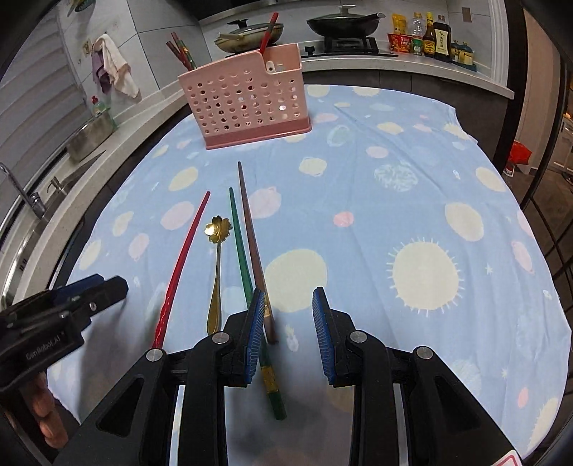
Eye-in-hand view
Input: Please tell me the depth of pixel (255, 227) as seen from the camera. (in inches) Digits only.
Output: 8.3
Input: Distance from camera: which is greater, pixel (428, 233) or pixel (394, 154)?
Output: pixel (394, 154)
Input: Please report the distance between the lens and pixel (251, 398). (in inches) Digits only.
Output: 4.8
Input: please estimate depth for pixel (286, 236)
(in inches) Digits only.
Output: 7.8
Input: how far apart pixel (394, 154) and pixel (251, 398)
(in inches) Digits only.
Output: 11.8
